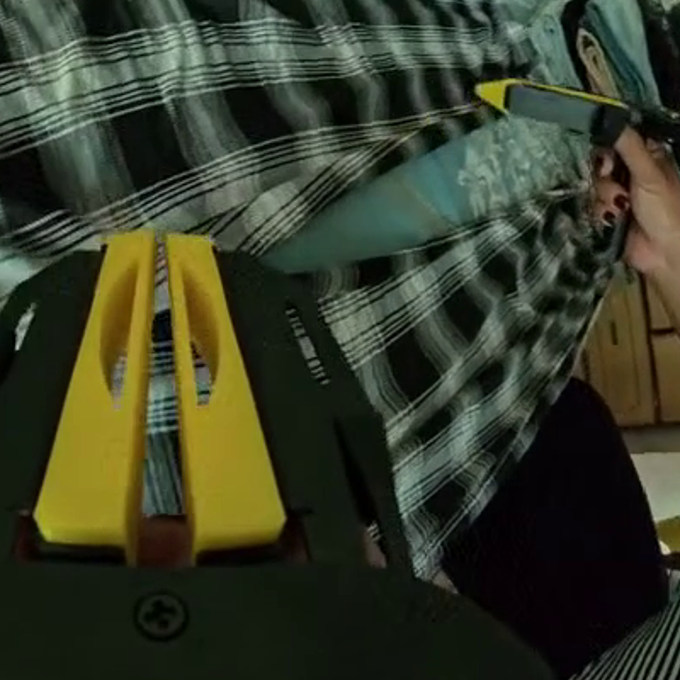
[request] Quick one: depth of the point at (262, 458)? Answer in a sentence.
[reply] The depth is 7.6cm.
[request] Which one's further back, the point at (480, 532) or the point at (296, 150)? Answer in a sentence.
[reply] The point at (480, 532) is the farther one.
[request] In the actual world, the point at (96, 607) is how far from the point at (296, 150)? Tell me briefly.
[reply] 24.2cm
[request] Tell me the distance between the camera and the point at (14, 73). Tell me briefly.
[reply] Roughly 14.7cm from the viewpoint.
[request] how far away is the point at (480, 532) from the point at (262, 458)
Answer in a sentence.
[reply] My estimate is 35.8cm.
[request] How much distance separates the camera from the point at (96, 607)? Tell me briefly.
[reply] 4.8cm or so.
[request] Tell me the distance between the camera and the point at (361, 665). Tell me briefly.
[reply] Estimated at 5.3cm.
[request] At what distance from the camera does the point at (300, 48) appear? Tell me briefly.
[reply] 25.6cm, roughly.
